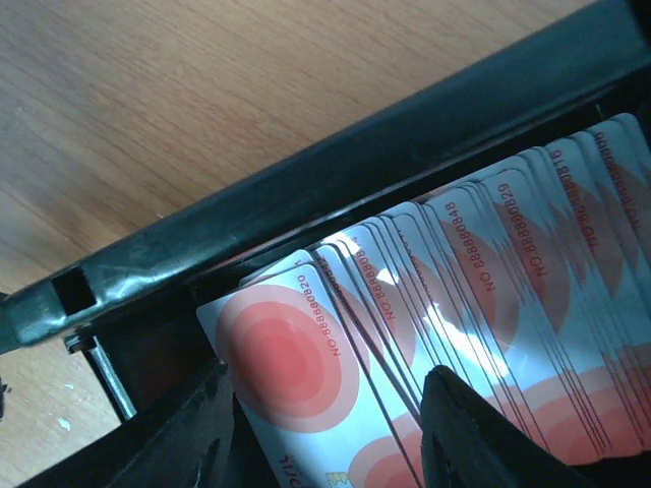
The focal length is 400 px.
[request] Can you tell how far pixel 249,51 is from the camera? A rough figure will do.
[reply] Approx. 13 centimetres
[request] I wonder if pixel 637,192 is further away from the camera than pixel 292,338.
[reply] No
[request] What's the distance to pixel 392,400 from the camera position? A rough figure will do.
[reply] Approx. 12 centimetres
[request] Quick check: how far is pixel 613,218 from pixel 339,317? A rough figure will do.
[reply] Approx. 8 centimetres
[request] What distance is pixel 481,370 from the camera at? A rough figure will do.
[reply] Approx. 11 centimetres
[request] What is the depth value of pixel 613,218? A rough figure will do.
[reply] Approx. 10 centimetres
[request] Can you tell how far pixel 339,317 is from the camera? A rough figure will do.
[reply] Approx. 12 centimetres
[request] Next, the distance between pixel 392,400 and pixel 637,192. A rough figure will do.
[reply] Approx. 9 centimetres
